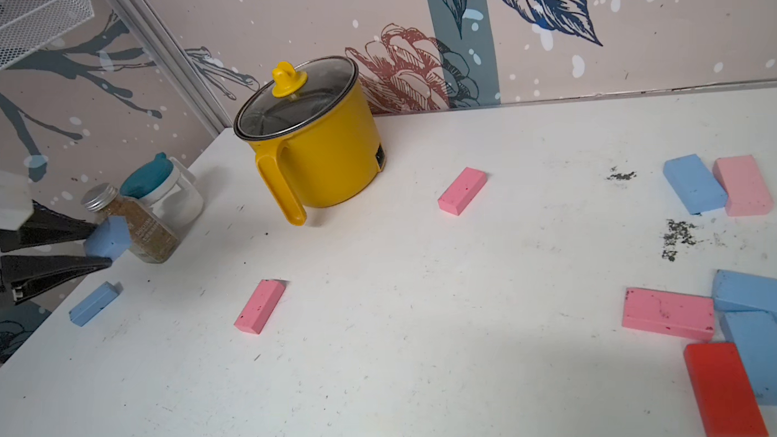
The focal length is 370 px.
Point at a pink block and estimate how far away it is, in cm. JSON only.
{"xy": [668, 313], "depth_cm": 29.2}
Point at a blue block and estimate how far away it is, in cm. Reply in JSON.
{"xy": [765, 299], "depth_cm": 27.8}
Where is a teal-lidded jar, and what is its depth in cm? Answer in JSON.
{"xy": [161, 190], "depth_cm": 55.6}
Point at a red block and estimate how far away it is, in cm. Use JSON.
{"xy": [724, 391], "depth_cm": 25.2}
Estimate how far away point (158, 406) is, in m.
0.403
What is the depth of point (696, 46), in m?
0.453
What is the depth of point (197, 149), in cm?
82.1
